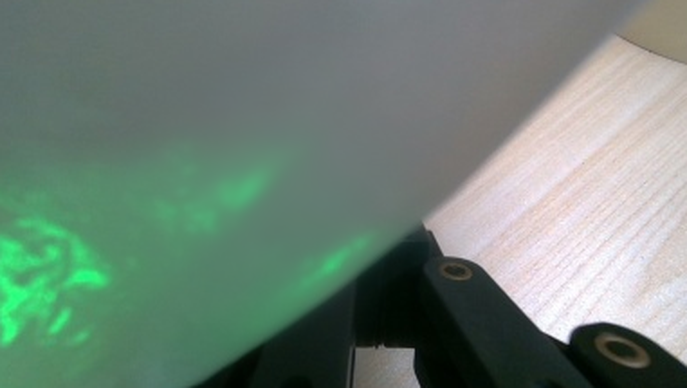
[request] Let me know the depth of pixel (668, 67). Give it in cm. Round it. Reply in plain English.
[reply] In this image, the depth of pixel (668, 67) is roughly 16 cm.
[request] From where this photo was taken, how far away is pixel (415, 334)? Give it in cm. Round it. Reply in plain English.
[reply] The distance from the camera to pixel (415, 334) is 8 cm.
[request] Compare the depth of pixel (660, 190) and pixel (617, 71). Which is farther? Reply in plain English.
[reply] Of pixel (660, 190) and pixel (617, 71), the one with the larger depth is pixel (617, 71).
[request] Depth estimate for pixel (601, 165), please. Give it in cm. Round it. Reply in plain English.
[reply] The distance from the camera to pixel (601, 165) comes out to 14 cm.
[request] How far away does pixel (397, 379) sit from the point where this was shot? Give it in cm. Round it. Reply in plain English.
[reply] From the look of it, pixel (397, 379) is 10 cm from the camera.
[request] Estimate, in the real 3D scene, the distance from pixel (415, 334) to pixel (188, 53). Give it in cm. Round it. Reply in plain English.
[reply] The distance of pixel (415, 334) from pixel (188, 53) is about 14 cm.
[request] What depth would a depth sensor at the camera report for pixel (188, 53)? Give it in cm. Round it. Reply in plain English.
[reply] From the look of it, pixel (188, 53) is 15 cm from the camera.
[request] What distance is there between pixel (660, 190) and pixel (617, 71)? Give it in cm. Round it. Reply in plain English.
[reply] The actual distance between pixel (660, 190) and pixel (617, 71) is close to 5 cm.
